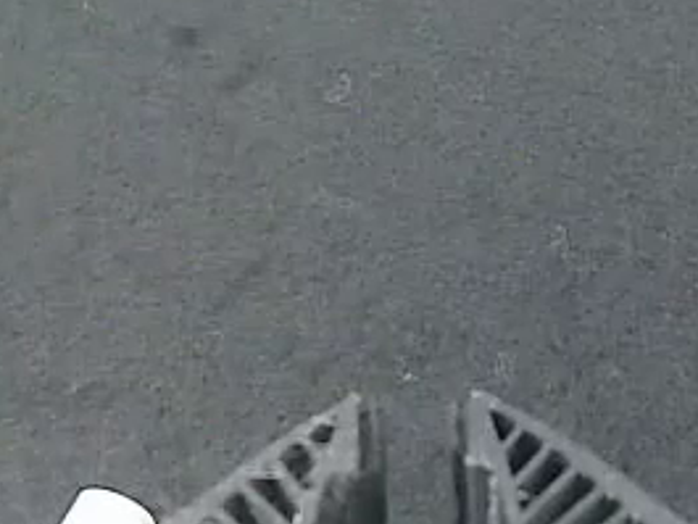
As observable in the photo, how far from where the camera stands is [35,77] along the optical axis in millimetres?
440

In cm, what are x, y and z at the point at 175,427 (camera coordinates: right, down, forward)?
(-4.5, 4.4, 31.9)

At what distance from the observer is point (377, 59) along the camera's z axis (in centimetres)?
39.7

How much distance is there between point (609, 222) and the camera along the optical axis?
1.061 ft

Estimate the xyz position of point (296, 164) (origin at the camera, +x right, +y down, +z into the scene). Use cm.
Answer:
(-1.6, -3.0, 37.4)

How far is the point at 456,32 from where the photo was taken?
394 millimetres

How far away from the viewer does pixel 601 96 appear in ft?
1.172

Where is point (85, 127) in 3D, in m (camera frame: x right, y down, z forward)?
(-0.087, -0.045, 0.414)

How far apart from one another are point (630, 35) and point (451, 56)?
5.8cm

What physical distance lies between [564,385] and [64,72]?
0.232m

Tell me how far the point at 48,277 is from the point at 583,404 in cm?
17.1

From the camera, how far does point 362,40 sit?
40.5 cm

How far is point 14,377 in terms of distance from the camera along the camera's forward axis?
0.348 metres

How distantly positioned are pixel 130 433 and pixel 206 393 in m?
0.022

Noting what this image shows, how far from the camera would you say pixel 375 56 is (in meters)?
0.397

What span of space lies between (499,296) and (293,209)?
0.247ft

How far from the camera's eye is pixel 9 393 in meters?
0.344

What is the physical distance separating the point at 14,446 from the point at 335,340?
0.090 meters
